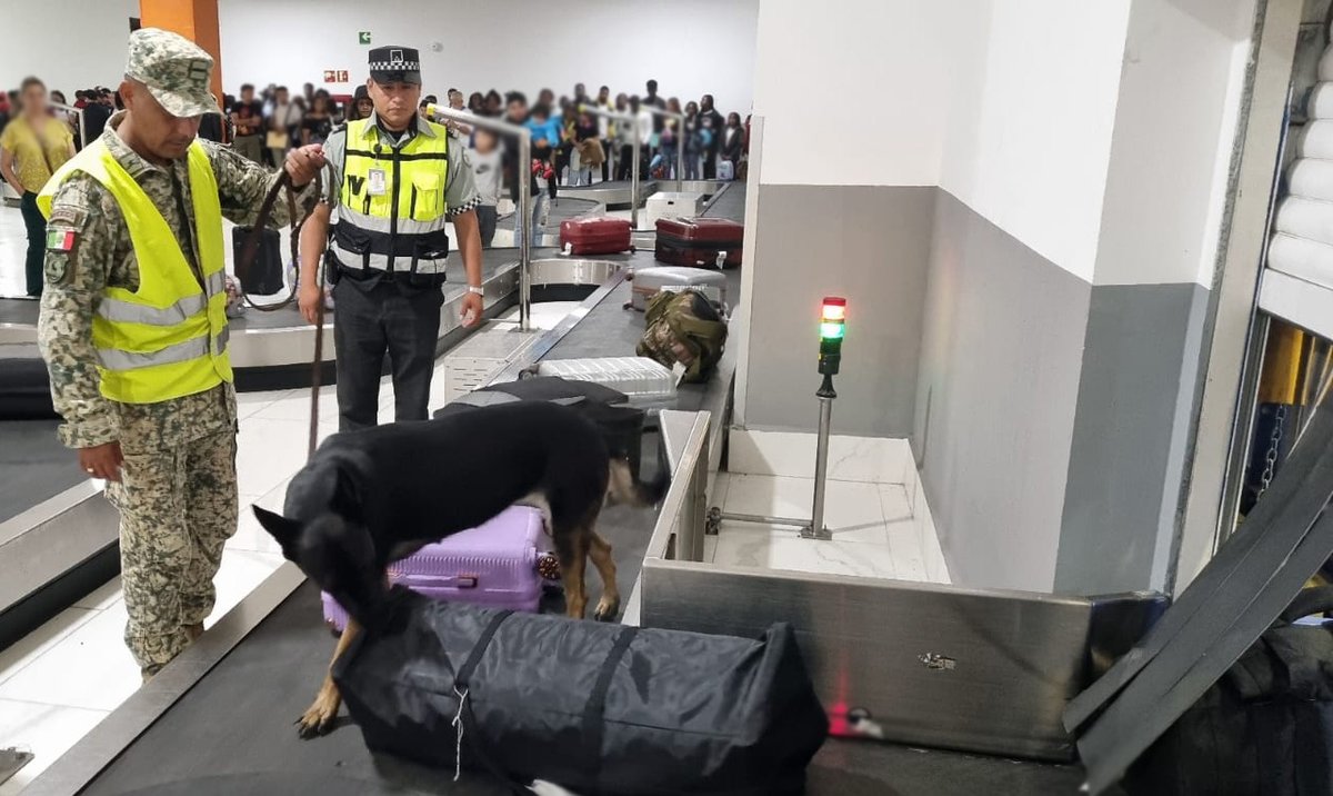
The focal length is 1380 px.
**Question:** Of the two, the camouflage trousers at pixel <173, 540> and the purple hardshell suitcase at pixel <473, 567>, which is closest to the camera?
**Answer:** purple hardshell suitcase

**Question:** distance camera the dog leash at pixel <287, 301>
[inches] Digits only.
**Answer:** 136.8

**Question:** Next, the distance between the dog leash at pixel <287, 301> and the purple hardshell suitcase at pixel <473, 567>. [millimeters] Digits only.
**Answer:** 826

